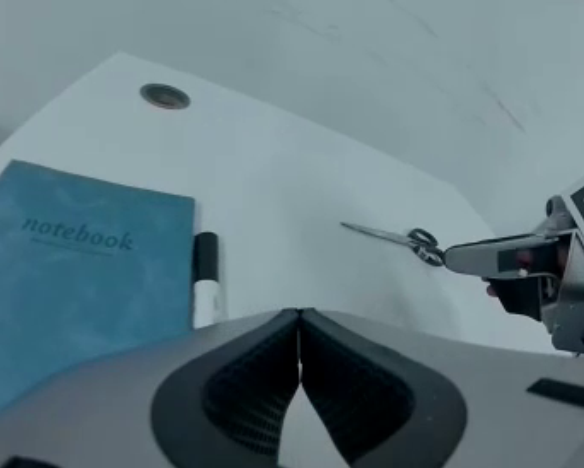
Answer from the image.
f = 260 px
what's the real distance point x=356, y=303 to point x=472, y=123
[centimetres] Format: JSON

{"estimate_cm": 90.9}

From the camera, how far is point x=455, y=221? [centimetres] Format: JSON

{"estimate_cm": 49.6}

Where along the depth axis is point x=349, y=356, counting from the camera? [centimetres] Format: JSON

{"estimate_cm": 8.1}

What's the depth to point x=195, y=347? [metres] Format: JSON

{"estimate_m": 0.079}

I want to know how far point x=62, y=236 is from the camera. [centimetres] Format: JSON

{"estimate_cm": 12.9}

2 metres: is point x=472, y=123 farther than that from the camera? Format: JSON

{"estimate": false}

